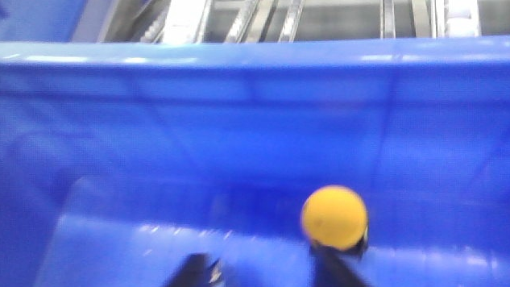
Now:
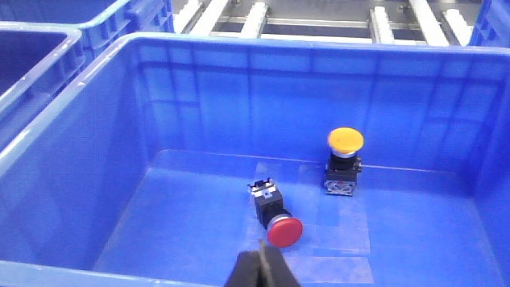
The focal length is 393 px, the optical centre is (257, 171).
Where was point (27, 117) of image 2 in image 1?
out of view
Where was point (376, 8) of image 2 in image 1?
out of view
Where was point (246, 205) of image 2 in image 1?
out of view
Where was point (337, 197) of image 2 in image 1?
hidden
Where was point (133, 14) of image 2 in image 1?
out of view
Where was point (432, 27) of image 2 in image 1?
out of view
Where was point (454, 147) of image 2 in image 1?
out of view
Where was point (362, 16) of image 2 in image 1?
out of view
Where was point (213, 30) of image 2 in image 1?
out of view
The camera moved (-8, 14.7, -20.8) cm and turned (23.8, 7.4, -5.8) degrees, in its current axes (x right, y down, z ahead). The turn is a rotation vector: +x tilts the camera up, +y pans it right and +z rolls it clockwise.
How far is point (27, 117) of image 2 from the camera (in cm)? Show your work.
Match in image 1: out of view, so can't triangulate
Depth by eye ≈ 34.0 cm
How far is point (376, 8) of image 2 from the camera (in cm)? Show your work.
Match in image 1: out of view, so can't triangulate
Depth by eye ≈ 86.8 cm
